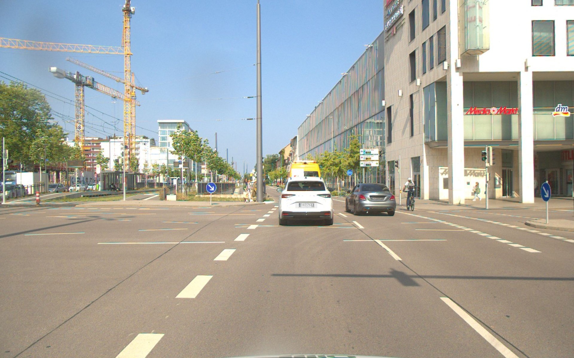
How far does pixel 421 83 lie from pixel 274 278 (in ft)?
121

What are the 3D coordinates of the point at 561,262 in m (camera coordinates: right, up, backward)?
(5.04, -1.54, -9.03)

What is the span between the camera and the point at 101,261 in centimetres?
879

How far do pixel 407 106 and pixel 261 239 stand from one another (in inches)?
1404

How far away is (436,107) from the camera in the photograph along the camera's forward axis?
38596 millimetres

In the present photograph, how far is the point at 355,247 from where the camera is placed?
10.7 m

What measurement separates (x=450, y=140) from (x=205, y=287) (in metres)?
31.7

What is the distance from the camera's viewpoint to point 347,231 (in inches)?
554

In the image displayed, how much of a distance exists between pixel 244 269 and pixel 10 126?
7985cm

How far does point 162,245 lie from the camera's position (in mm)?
11138

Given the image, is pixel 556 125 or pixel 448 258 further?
pixel 556 125

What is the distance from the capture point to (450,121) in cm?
3550

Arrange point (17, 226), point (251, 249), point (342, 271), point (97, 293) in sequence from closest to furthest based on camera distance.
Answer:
point (97, 293), point (342, 271), point (251, 249), point (17, 226)

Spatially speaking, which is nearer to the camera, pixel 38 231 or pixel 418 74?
pixel 38 231

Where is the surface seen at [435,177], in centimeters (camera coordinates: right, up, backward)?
(1216, -10, -4098)

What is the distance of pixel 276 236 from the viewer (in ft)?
42.5

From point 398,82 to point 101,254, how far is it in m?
42.0

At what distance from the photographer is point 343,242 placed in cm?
1149

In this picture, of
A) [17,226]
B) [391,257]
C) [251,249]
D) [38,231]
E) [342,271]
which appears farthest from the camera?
[17,226]

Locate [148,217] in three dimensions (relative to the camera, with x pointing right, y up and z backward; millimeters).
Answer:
(-5882, -1636, -19851)

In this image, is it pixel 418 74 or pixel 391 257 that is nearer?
pixel 391 257

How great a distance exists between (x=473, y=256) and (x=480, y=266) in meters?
1.26

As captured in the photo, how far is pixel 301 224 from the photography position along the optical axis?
16.2 meters
